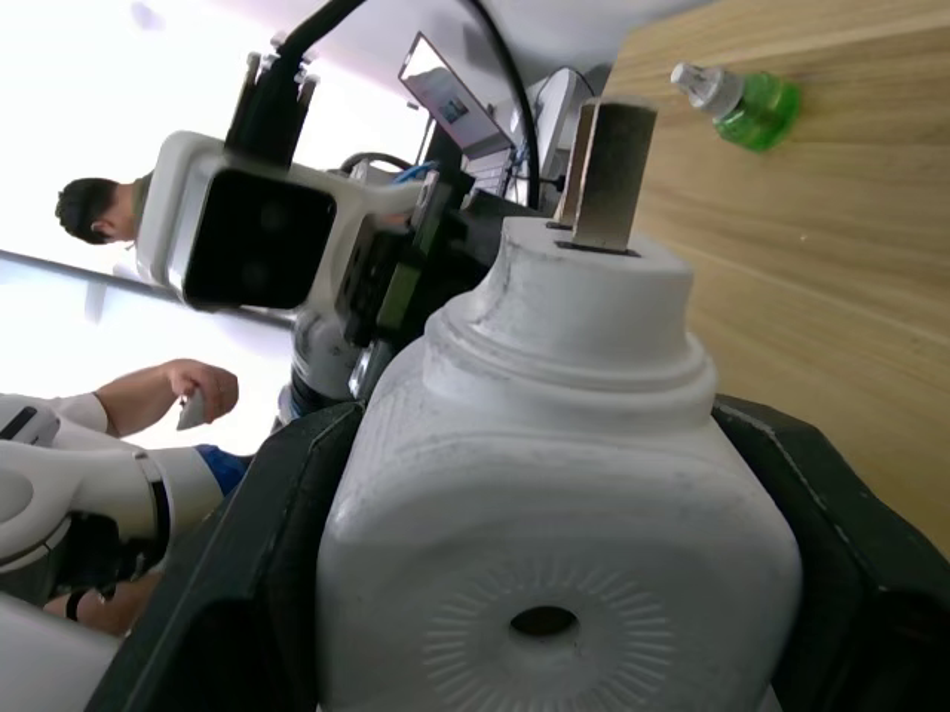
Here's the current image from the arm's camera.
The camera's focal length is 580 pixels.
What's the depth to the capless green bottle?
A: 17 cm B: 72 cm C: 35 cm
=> C
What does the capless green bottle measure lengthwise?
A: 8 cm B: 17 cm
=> A
